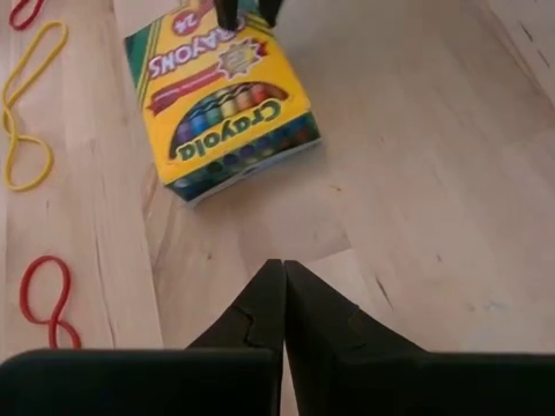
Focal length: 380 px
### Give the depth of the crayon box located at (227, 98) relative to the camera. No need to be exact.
17cm

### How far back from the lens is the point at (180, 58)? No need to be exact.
18cm

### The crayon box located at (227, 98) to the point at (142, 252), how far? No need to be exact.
8cm

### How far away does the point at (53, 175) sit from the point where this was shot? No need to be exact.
21cm

